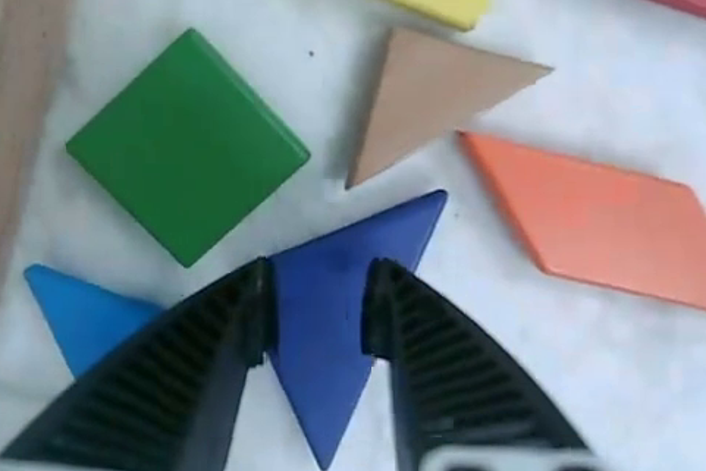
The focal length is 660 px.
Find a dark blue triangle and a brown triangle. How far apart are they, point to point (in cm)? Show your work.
Dark blue triangle: at (322, 366), depth ≈ 14.5 cm
Brown triangle: at (436, 84), depth ≈ 13.5 cm
Difference across the image ≈ 6.4 cm
Depth difference = 14.5 - 13.5 = 1.0 cm
Distance = sqrt(difference across the image^2 + depth difference^2) = sqrt(6.4^2 + 1.0^2) = 6.5 cm
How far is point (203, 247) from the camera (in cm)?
13.7
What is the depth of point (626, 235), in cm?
14.2
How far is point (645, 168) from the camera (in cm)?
14.2
